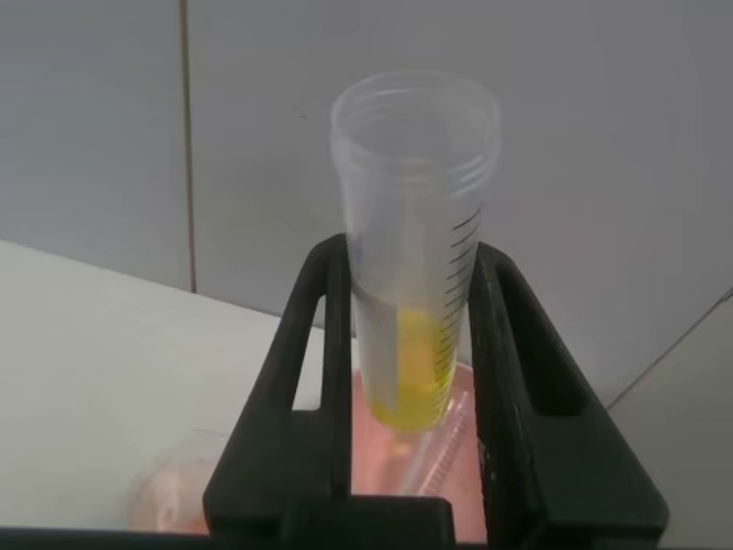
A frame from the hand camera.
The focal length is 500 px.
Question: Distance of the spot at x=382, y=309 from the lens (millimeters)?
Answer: 120 mm or so.

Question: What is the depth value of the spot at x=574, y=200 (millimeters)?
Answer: Close to 323 mm.

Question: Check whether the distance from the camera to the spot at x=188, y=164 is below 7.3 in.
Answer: No

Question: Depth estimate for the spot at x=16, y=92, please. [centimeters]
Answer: Approximately 33 cm.

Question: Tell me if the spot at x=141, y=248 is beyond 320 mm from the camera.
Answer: Yes

